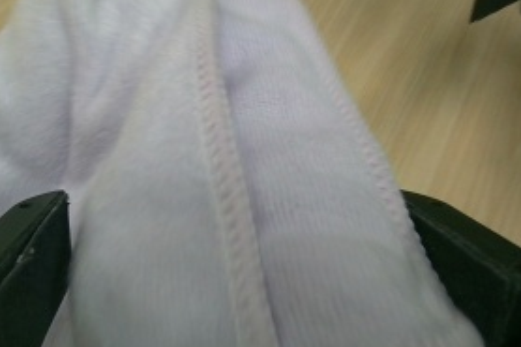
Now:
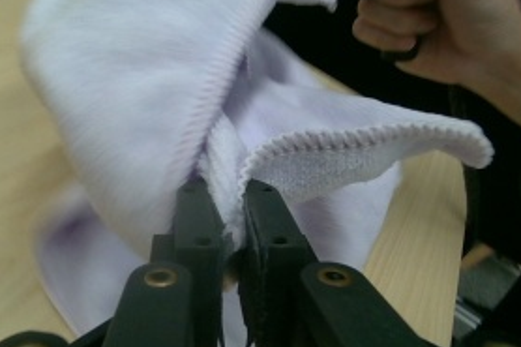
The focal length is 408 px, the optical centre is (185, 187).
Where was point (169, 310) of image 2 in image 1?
on the gripper
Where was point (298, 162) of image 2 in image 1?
moved
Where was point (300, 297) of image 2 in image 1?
on the gripper
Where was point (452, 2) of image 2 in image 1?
out of view
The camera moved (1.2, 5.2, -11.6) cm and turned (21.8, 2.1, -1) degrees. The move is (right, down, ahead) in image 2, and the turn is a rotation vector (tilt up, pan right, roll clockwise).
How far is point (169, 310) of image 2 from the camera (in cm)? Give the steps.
Same point in image 1: it moves with the camera, so can't triangulate
Depth by eye ≈ 6.2 cm
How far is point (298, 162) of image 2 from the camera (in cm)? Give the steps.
Same point in image 1: it moved, so can't triangulate
Depth by eye ≈ 12.5 cm
